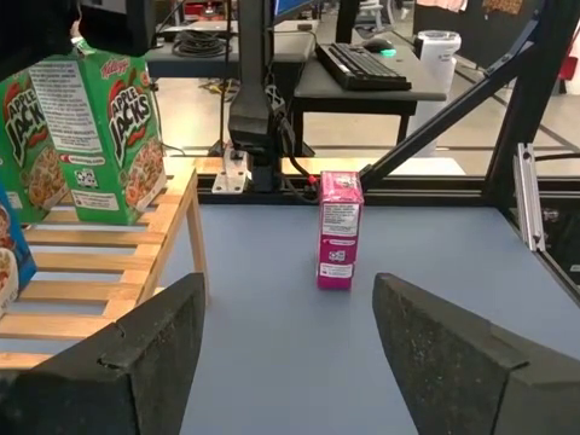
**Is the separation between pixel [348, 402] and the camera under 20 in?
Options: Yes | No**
Yes

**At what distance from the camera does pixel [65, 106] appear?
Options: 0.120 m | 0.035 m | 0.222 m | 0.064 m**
0.222 m

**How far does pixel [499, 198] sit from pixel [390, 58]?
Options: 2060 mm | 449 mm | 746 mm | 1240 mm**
746 mm

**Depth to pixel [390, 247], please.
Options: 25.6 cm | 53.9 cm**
53.9 cm

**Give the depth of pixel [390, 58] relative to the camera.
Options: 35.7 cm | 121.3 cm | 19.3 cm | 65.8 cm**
121.3 cm

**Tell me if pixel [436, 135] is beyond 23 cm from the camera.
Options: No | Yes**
Yes

